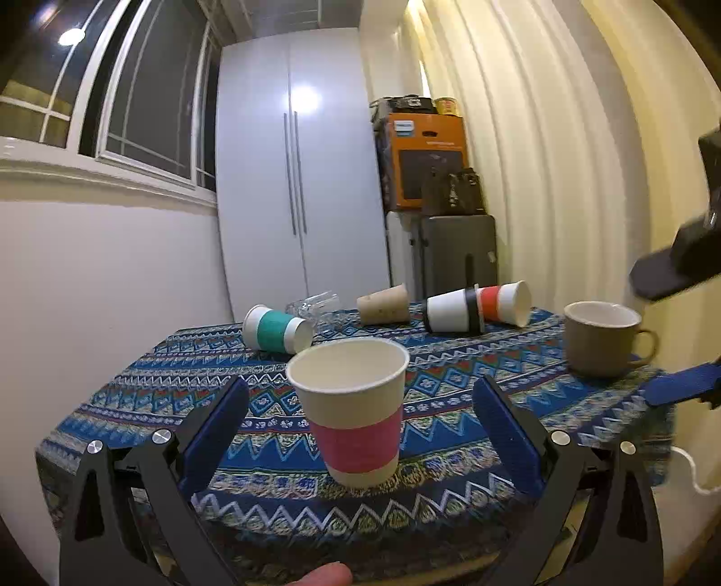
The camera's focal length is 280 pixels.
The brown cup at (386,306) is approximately 5.7 cm in width.
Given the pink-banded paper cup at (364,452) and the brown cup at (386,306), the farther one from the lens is the brown cup.
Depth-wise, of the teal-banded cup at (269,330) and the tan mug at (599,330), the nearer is the tan mug.
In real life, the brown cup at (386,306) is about 9.0 cm long.
